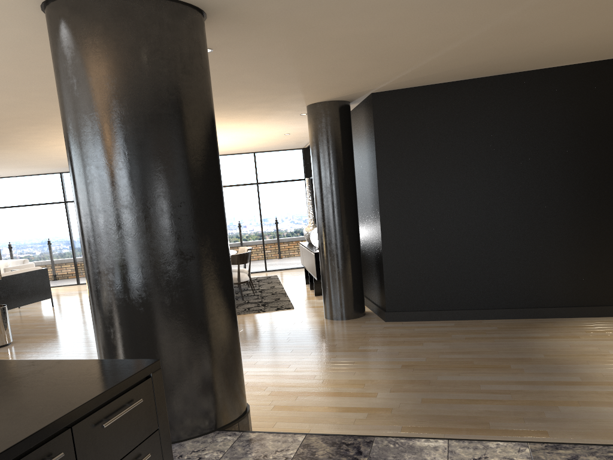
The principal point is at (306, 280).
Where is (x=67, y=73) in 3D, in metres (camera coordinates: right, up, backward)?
(-1.28, 1.10, -2.83)

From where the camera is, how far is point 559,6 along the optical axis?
366 cm

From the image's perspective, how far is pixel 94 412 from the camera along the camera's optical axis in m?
1.53

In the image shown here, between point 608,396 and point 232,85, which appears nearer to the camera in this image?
point 608,396

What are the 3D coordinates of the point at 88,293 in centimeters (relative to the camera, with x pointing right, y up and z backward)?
(-127, -8, -309)

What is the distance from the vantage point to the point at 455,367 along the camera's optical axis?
4680 millimetres

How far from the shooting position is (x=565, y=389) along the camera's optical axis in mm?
3988

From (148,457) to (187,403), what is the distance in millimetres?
1436

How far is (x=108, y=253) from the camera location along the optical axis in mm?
2950

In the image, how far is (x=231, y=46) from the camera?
12.7 ft

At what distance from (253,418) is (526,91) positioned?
4.51m

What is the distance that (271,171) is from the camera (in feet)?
39.5

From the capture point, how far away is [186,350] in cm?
312

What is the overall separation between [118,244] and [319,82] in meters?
3.24

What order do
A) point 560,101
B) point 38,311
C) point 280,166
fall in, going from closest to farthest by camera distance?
point 560,101 → point 38,311 → point 280,166

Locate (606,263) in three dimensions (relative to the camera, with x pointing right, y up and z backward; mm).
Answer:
(3285, 184, -5795)

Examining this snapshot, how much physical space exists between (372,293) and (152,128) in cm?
471

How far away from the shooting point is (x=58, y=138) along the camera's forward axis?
7.47 meters

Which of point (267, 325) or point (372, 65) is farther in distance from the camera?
point (267, 325)

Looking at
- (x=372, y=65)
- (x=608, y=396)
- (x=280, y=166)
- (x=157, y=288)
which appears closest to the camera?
(x=157, y=288)

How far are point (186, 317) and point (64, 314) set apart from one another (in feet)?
22.6

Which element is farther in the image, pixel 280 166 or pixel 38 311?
pixel 280 166

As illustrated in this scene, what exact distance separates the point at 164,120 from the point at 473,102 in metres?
4.10
